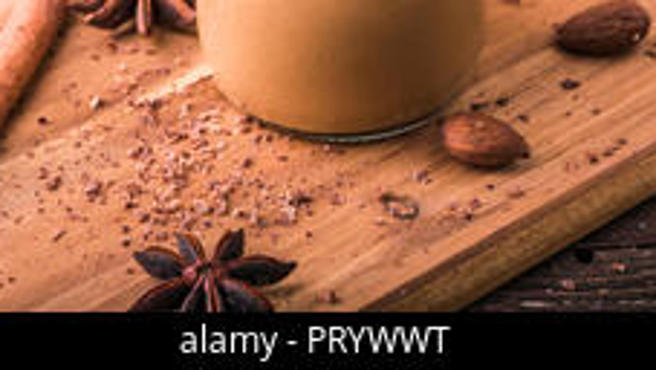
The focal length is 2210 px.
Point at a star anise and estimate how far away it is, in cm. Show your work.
Pixel: (209, 276)
Edge pixels: (151, 276), (296, 267)
Apparent size = sqrt((296 - 151)^2 + (276 - 267)^2) = 145 px
Physical size ≈ 2.9 cm
Distance from the camera = focal length * physical size / apparent size = 2210 * 2.9 / 145 = 44.2 cm
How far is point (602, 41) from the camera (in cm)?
51.4
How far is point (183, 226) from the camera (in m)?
0.466
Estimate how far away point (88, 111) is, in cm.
50.1
